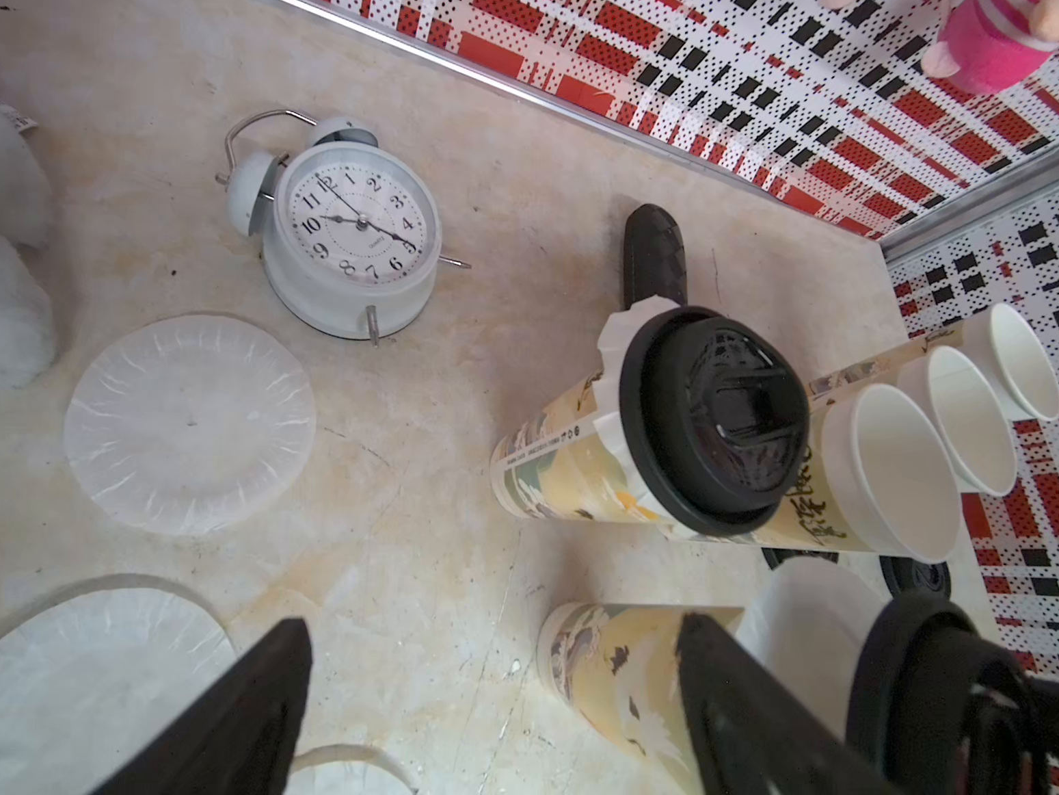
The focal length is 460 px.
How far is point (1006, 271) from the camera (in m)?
0.616
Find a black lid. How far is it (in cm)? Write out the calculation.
Pixel: (712, 391)
Edges: (623, 367), (796, 477)
Span in pixels = √((796 - 623)² + (477 - 367)²) = 205 px
Physical span ≈ 7.8 cm
Depth = focal length · physical span / span in pixels = 460 · 7.8 / 205 = 17.5 cm
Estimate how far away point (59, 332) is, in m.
0.252
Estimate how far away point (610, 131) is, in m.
0.522
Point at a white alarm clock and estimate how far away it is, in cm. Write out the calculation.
Pixel: (338, 206)
Edges: (262, 261), (410, 169)
Span in pixels = √((410 - 262)² + (261 - 169)²) = 174 px
Physical span ≈ 11.2 cm
Depth = focal length · physical span / span in pixels = 460 · 11.2 / 174 = 29.6 cm
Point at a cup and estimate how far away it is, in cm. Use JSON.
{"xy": [994, 337], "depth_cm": 33.7}
